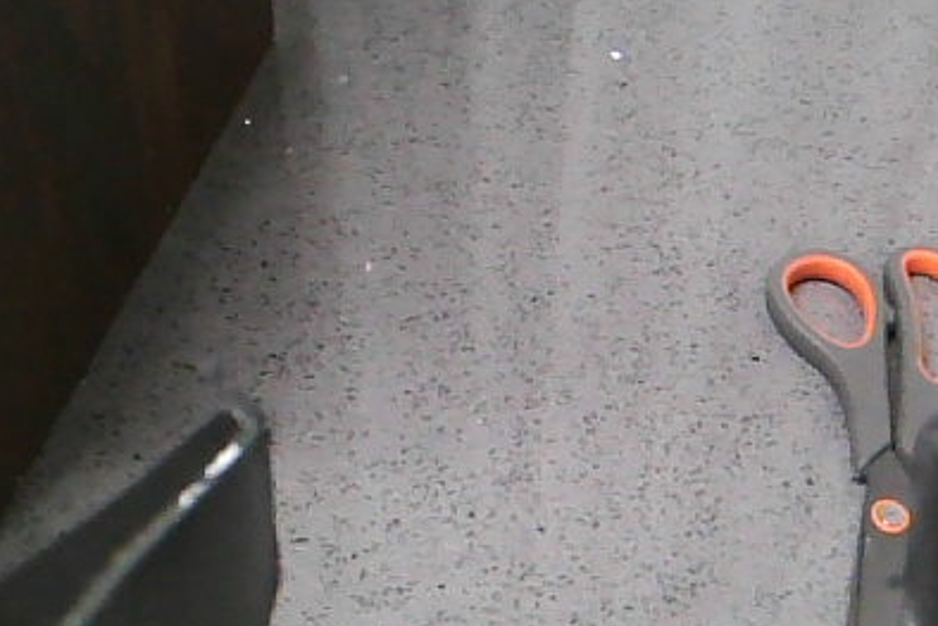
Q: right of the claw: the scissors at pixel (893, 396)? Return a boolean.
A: True
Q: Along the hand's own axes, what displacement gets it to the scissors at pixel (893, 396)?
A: 9.2 centimeters right; 12.4 centimeters down; 22.1 centimeters forward
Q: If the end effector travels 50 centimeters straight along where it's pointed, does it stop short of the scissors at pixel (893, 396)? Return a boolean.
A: False
